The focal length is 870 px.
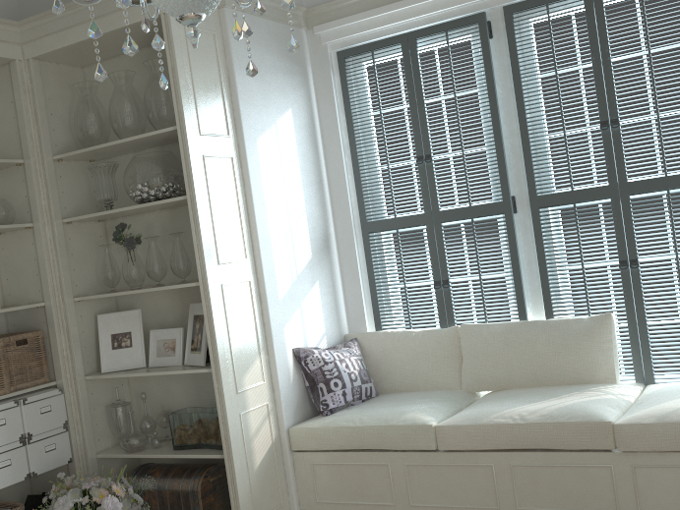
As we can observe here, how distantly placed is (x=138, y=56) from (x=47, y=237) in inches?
41.4

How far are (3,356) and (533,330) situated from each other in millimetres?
2592

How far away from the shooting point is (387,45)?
4.72m

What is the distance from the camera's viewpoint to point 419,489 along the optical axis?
4.00 meters

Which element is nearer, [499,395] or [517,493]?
[517,493]

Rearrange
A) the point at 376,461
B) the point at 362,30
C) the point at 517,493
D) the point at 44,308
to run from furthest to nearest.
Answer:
the point at 362,30, the point at 44,308, the point at 376,461, the point at 517,493

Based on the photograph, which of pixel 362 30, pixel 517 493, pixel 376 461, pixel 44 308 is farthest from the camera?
pixel 362 30

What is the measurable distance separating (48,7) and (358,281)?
232 cm

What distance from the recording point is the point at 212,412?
4.32 metres

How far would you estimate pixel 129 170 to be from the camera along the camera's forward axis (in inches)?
166

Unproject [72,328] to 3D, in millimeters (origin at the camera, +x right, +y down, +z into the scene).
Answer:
(-1364, 376, 4395)

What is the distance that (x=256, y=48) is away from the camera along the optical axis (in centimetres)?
447

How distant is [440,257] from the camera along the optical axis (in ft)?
15.3

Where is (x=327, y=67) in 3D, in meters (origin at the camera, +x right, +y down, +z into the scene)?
(-0.07, -1.06, 4.93)

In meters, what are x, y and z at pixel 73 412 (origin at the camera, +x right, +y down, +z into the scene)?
(-1.36, 0.80, 4.40)

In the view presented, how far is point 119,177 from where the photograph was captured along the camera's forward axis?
4.65m

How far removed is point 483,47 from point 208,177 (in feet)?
5.14

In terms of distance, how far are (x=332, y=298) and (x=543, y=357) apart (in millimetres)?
1205

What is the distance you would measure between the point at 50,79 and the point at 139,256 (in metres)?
1.04

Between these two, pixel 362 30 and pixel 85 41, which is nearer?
pixel 85 41

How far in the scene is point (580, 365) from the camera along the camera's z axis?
4.21 m

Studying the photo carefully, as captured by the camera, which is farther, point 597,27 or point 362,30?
point 362,30

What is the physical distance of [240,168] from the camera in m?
4.28
